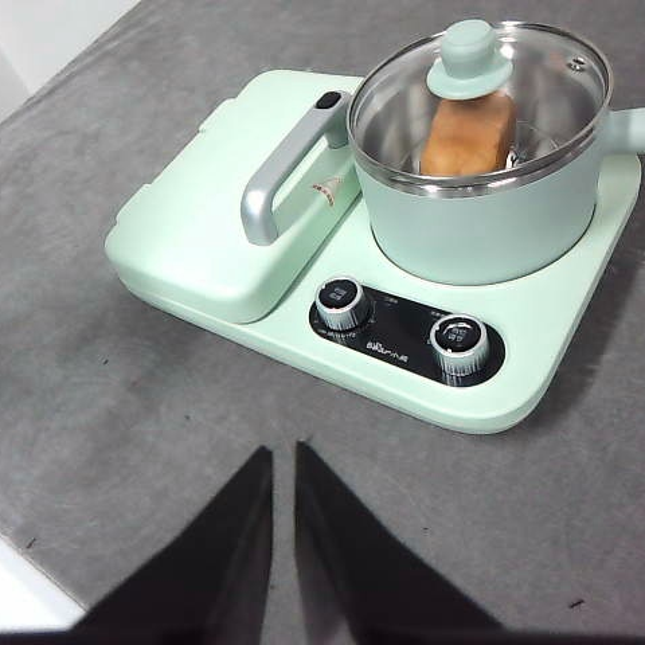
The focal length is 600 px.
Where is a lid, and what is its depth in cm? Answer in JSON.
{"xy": [558, 81], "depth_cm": 36.8}
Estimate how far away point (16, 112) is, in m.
0.895
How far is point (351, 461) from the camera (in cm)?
41.3
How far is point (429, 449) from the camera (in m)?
0.402
